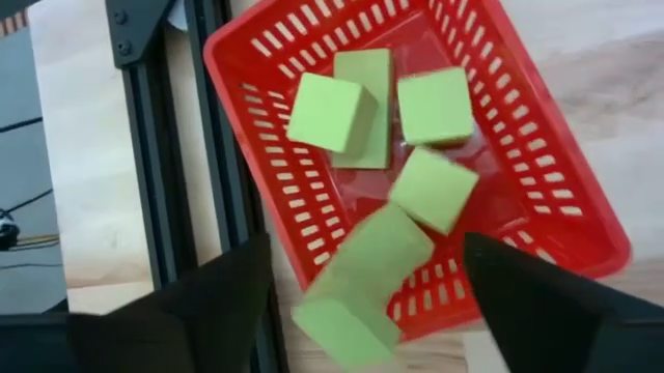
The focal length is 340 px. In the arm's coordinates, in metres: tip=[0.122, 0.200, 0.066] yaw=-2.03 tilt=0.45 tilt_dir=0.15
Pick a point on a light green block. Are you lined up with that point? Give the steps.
Light green block: at (335, 105)
Spot straight below the gripper: (393, 227)
Offset right in the picture ~ -0.019 m
Offset up in the picture ~ 0.056 m
Picture right, in the arm's axes = (cos(yaw), sin(yaw)) = (cos(-2.03), sin(-2.03)) = (-0.443, -0.896)
Picture up, in the arm's axes = (-sin(yaw), cos(yaw)) = (0.896, -0.443)
Move = offset right * picture right + offset up * picture up = -0.019 * (-0.443, -0.896) + 0.056 * (0.896, -0.443) = (0.059, -0.008) m
Target = tip + move = (0.122, 0.200) + (0.059, -0.008) = (0.181, 0.192) m
Distance to move = sqrt(0.059**2 + (-0.008)**2) = 0.060 m
Lined up (within 0.02 m)? 0.060 >= 0.02, so no
